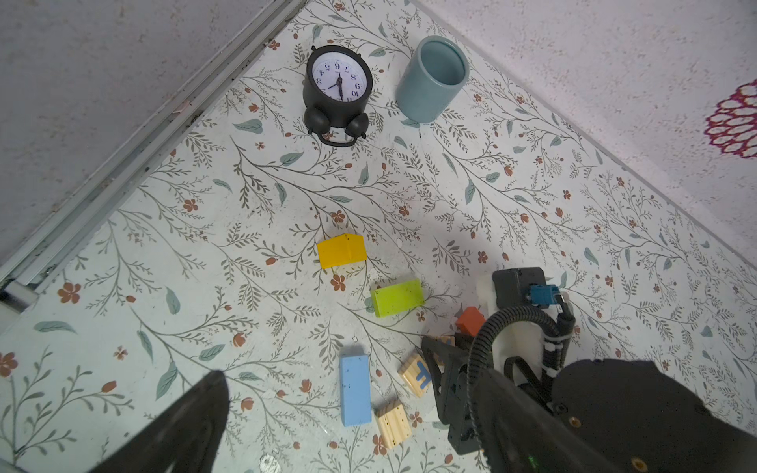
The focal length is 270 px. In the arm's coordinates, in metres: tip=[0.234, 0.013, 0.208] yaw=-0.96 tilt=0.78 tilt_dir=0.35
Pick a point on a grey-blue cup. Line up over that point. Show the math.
Grey-blue cup: pixel (432, 80)
Spot straight below the gripper: (306, 339)
Offset right in the picture ~ 0.135 m
Offset up in the picture ~ 0.283 m
Picture right, in the arm's axes = (cos(yaw), sin(yaw)) = (cos(-0.96), sin(-0.96)) = (0.574, -0.819)
Picture up, in the arm's axes = (-sin(yaw), cos(yaw)) = (0.819, 0.574)
Move = offset right * picture right + offset up * picture up = 0.135 * (0.574, -0.819) + 0.283 * (0.819, 0.574) = (0.309, 0.052) m
Goal = tip + move = (0.234, 0.013) + (0.309, 0.052) = (0.543, 0.065) m
Length of the move = sqrt(0.309**2 + 0.052**2) = 0.313 m
Already lined up (within 0.02 m)? 0.313 >= 0.02, so no
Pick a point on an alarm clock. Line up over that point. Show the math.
Alarm clock: pixel (338, 94)
Spot straight below the gripper: (306, 339)
Offset right in the picture ~ 0.025 m
Offset up in the picture ~ 0.279 m
Picture right, in the arm's axes = (cos(yaw), sin(yaw)) = (cos(-0.96), sin(-0.96)) = (0.574, -0.819)
Picture up, in the arm's axes = (-sin(yaw), cos(yaw)) = (0.819, 0.574)
Move = offset right * picture right + offset up * picture up = 0.025 * (0.574, -0.819) + 0.279 * (0.819, 0.574) = (0.243, 0.140) m
Goal = tip + move = (0.234, 0.013) + (0.243, 0.140) = (0.477, 0.153) m
Length of the move = sqrt(0.243**2 + 0.140**2) = 0.280 m
Already lined up (within 0.02 m)? 0.280 >= 0.02, so no
